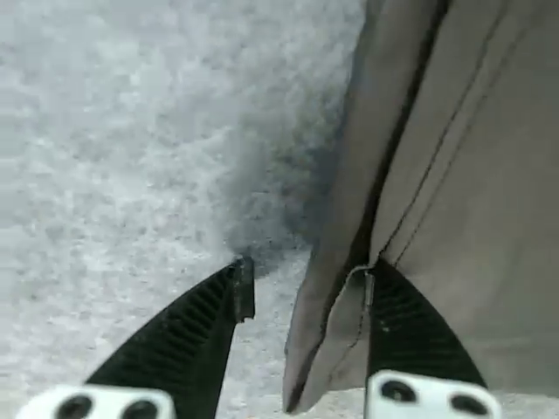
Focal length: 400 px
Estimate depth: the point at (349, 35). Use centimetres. 8 cm
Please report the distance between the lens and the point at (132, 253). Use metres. 0.12 m
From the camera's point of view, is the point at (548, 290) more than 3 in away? yep
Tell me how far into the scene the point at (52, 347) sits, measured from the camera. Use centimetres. 15 cm
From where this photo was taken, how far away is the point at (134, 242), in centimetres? 11 cm
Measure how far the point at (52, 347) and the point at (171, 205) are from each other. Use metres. 0.08 m
